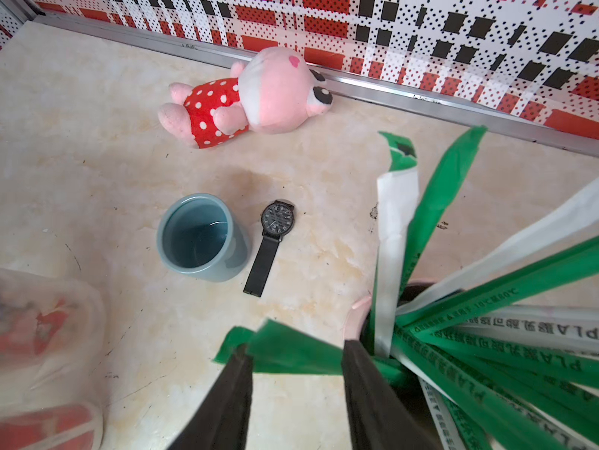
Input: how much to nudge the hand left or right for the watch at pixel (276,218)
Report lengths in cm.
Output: Left 2.5 cm
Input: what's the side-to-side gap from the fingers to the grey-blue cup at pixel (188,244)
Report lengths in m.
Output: Left 0.123 m
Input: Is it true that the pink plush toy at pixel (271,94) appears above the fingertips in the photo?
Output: Yes
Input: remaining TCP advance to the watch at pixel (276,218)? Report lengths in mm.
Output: 217 mm
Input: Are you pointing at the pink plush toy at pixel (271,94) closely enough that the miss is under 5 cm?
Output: No
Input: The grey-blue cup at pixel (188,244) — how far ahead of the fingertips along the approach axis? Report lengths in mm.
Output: 183 mm
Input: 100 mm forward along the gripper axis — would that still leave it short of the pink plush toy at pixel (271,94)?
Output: Yes
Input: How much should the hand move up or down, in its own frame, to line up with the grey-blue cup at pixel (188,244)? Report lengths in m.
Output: Down 0.063 m
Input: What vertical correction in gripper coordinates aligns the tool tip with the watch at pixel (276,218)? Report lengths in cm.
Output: Down 4.8 cm
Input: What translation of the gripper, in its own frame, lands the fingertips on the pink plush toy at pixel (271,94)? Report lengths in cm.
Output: Left 2.9 cm, then up 8.0 cm, then forward 25.0 cm
